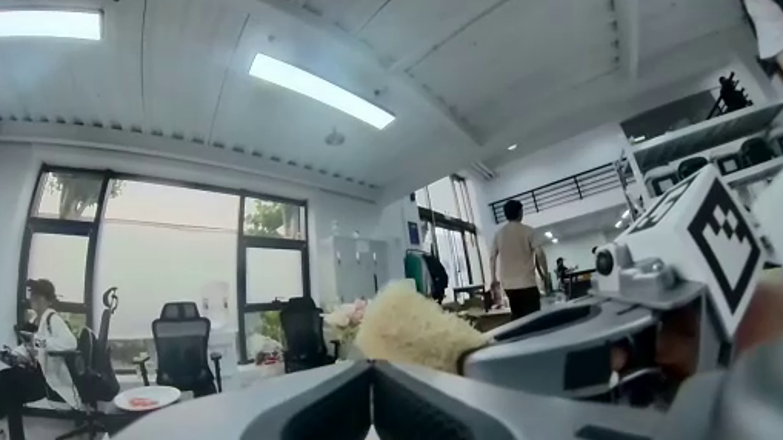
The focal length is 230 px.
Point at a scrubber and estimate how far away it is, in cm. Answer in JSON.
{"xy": [413, 328], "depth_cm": 13.1}
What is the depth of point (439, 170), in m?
3.033
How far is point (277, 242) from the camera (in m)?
3.005
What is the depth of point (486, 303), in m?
3.583
